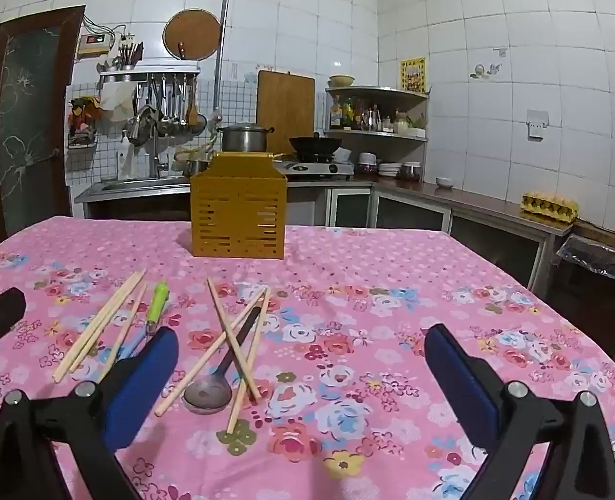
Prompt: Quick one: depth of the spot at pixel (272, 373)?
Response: ~9.4 inches.

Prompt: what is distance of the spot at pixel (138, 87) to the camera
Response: ~50.2 inches.

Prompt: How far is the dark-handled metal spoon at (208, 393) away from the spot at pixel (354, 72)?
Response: ~95.4 inches.

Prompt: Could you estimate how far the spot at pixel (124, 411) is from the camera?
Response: ~2.4 inches.

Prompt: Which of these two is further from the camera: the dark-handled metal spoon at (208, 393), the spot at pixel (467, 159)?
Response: The spot at pixel (467, 159).

